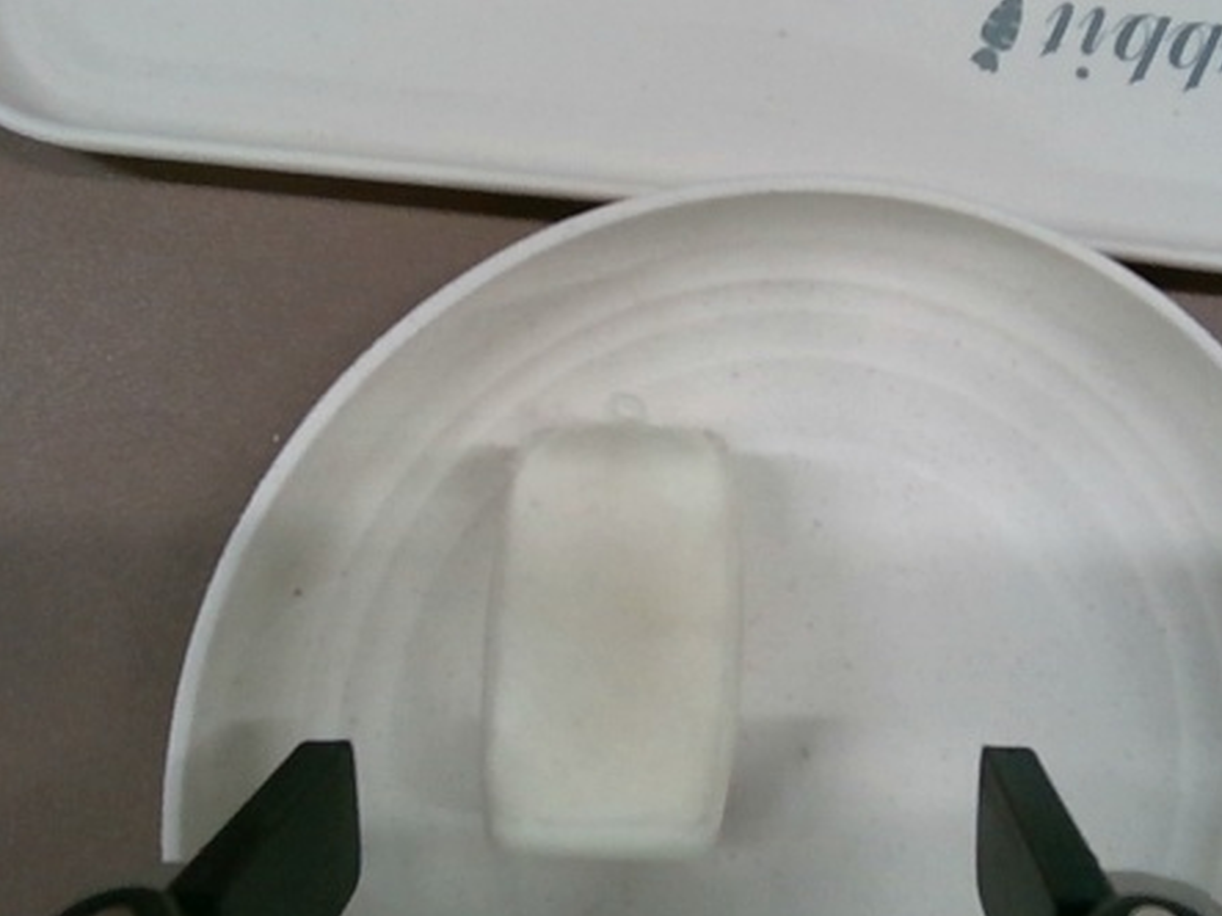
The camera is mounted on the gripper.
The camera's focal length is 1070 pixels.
For the bun, is its width over 1.6 cm? yep
how long the bun is? 6.3 cm
What distance separates the bun from the camera? 15.5 cm
